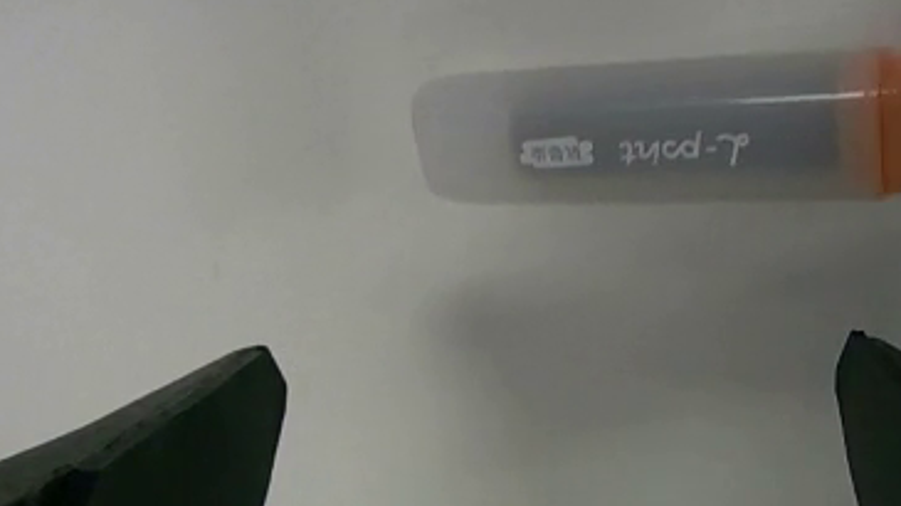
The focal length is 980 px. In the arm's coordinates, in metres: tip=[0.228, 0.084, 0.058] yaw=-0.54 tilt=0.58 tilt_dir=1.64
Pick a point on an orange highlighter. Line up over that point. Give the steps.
Orange highlighter: at (712, 134)
Spot straight below the gripper: (634, 268)
Error right in the picture: about 0.014 m
Error up in the picture: about 0.028 m
Picture right, in the arm's axes = (cos(yaw), sin(yaw)) = (cos(-0.54), sin(-0.54)) = (0.858, -0.514)
Picture up, in the arm's axes = (-sin(yaw), cos(yaw)) = (0.514, 0.858)
Move = error right * picture right + error up * picture up = 0.014 * (0.858, -0.514) + 0.028 * (0.514, 0.858) = (0.026, 0.017) m
Goal = tip + move = (0.228, 0.084) + (0.026, 0.017) = (0.254, 0.101) m
Distance to move = sqrt(0.026^2 + 0.017^2) = 0.031 m
Lined up already (within 0.02 m)? 0.031 >= 0.02, so no
